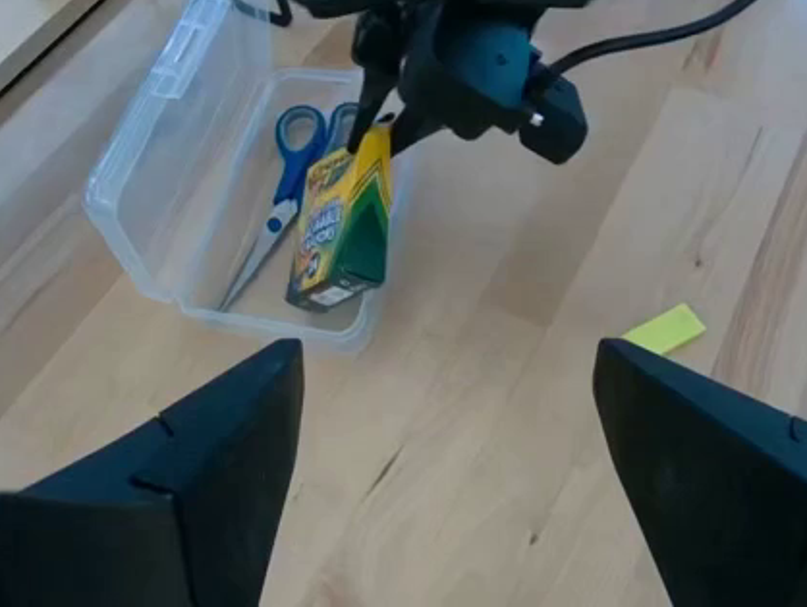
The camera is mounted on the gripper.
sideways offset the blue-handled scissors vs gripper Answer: left: 2.8 in
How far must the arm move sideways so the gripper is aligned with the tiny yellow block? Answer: right: 6.5 in
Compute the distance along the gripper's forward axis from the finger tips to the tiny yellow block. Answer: 9.8 in
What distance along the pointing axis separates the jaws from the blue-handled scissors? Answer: 15.8 in
